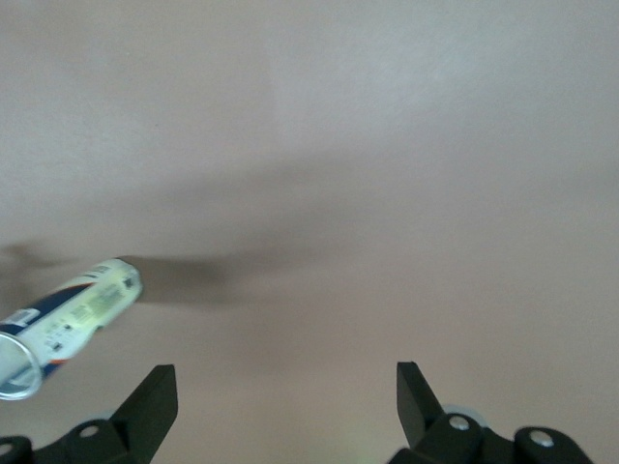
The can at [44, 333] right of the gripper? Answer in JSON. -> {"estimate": false}
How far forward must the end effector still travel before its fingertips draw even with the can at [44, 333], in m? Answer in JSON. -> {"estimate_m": 0.207}
